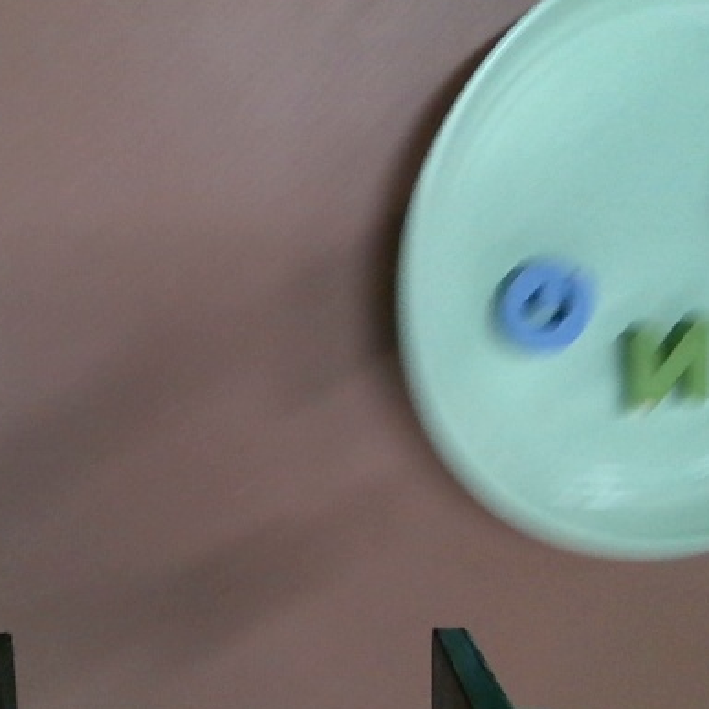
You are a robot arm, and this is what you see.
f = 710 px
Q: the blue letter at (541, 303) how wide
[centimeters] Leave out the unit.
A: 3.5
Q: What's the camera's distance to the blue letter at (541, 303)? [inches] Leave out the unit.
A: 9.5
